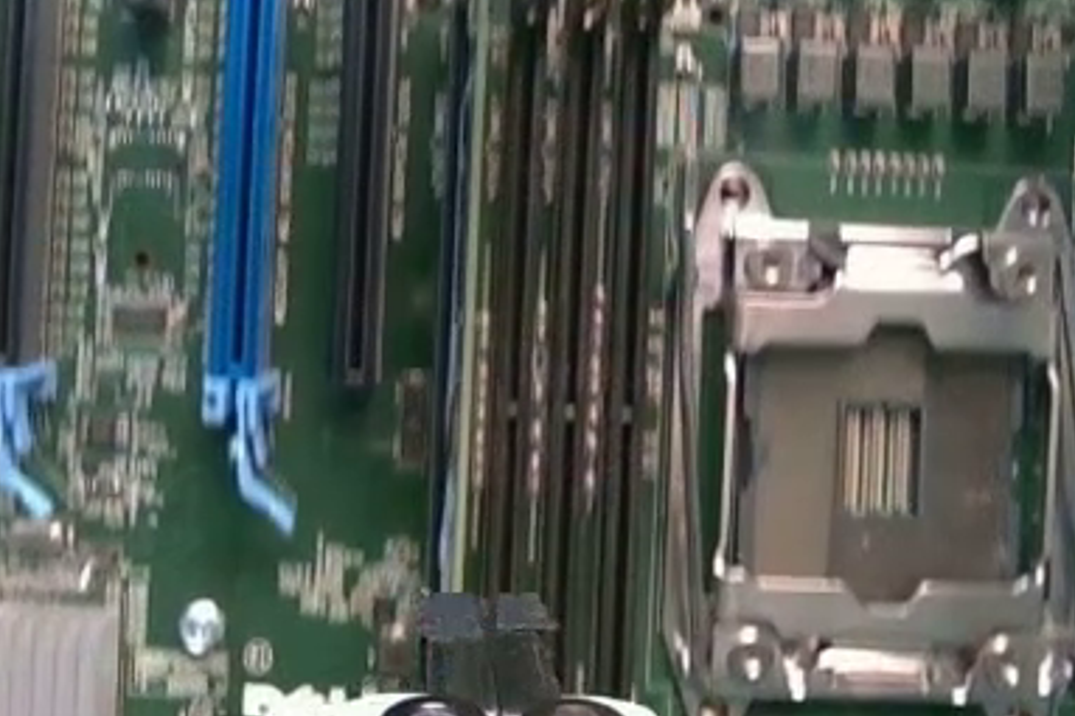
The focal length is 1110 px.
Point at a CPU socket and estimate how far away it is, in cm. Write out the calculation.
Location: (896, 560)
Endpoints: (889, 226), (889, 700)
Apparent span = 700 − 226 = 474 px
Actual span ≈ 8.5 cm
Distance from the camera = focal length × actual span ÷ apparent span = 1110 × 8.5 ÷ 474 = 19.9 cm
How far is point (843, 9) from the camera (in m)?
0.204
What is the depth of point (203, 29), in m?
0.202
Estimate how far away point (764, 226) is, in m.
0.200
